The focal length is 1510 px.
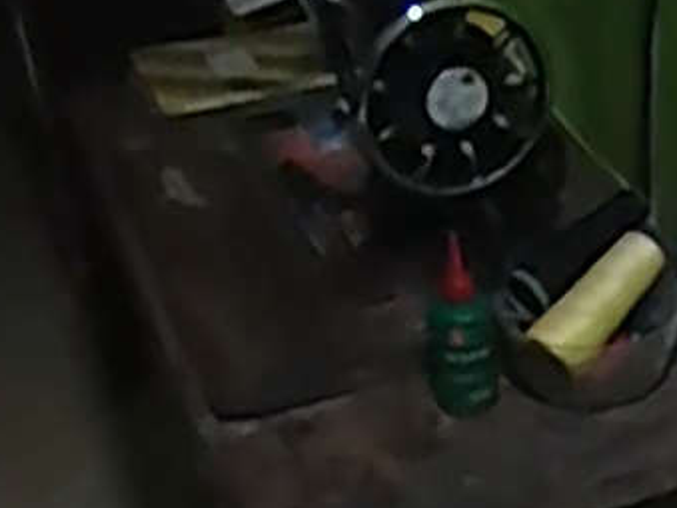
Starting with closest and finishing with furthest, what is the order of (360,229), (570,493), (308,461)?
(570,493), (308,461), (360,229)

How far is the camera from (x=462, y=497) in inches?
35.29

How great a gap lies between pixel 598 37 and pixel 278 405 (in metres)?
0.415

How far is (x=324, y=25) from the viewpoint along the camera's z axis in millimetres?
1136

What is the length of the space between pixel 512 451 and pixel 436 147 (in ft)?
0.680

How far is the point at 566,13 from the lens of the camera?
1206 millimetres

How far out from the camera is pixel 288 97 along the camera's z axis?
4.520 ft

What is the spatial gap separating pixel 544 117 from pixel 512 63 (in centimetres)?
4.2

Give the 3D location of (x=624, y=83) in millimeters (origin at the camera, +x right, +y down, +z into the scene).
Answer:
(218, -132, 1151)

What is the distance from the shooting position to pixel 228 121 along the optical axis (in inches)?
54.59

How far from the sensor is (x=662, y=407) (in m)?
0.923

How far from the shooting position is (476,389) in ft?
3.127

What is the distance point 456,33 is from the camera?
954 millimetres

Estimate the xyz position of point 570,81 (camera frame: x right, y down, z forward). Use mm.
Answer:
(185, -139, 1207)

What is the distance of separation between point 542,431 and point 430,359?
0.084m

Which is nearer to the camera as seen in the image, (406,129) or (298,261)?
(406,129)

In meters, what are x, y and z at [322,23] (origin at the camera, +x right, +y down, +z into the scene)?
(-0.011, -0.170, 1.136)

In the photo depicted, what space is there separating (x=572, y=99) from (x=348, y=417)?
38.3 cm

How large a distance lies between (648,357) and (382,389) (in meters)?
0.177

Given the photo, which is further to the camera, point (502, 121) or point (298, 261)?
point (298, 261)

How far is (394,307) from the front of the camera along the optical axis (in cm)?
104.0

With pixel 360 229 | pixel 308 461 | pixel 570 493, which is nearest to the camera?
pixel 570 493
